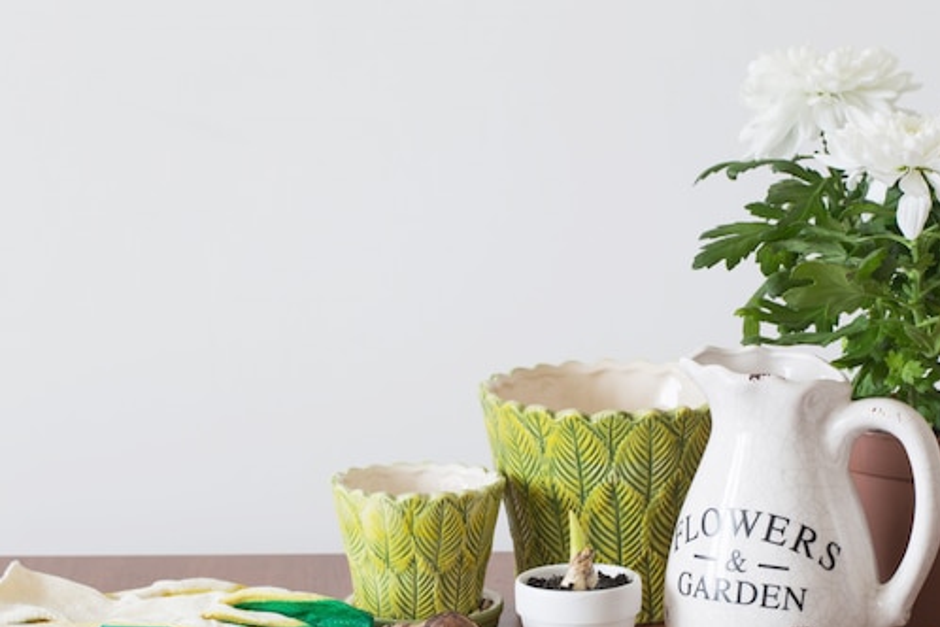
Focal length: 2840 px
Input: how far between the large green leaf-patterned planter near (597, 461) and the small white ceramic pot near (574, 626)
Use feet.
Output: 0.4
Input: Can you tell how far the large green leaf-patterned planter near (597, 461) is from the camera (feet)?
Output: 5.5
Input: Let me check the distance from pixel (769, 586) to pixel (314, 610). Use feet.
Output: 0.9
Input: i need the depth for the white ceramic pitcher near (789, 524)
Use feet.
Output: 5.1
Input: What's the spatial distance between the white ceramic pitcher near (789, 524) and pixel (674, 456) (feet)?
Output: 0.4
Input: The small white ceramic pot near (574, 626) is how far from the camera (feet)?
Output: 5.2
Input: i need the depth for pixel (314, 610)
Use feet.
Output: 5.4
